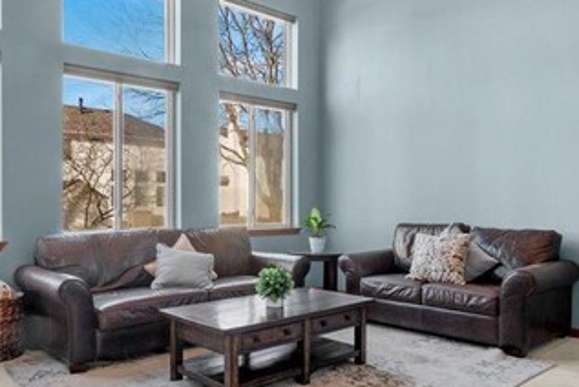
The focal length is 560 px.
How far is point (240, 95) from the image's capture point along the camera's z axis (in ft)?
20.3

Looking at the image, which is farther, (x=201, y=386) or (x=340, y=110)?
(x=340, y=110)

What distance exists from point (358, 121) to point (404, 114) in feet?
2.01

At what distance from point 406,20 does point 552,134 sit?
1.95m

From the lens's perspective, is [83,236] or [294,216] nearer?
[83,236]

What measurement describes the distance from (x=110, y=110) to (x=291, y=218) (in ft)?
8.62

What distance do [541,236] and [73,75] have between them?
4224 mm

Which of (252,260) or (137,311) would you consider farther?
(252,260)

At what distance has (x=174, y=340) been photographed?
3407mm

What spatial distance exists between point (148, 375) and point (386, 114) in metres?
3.96

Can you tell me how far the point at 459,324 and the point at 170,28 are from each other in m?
3.81

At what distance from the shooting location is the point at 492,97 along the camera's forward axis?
217 inches

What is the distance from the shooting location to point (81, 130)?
4874mm

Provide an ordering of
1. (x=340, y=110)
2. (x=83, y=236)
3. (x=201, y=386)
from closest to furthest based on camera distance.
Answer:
(x=201, y=386) → (x=83, y=236) → (x=340, y=110)

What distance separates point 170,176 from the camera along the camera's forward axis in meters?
5.51

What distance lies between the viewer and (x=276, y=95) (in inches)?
258

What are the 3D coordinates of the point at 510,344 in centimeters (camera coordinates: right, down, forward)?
(157, 109, 421)

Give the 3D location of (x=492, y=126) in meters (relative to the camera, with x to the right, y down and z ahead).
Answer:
(1.88, -0.62, 5.51)

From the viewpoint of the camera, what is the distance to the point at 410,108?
6091 mm

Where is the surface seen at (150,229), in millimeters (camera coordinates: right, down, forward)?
(-1256, 320, 4946)

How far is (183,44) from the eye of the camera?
218 inches

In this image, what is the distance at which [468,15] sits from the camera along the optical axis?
5.69 meters

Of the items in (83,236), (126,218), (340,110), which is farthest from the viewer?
(340,110)
